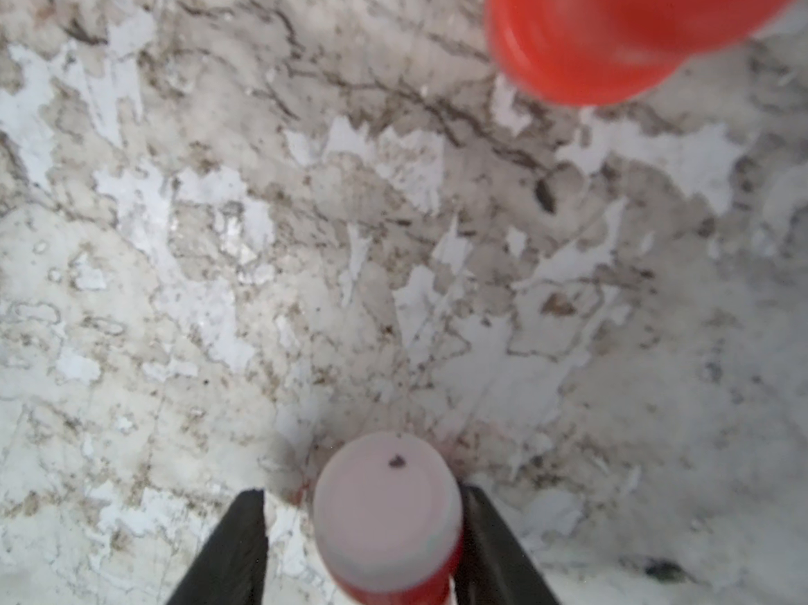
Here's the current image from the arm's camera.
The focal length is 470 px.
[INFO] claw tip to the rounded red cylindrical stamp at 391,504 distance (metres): 0.019
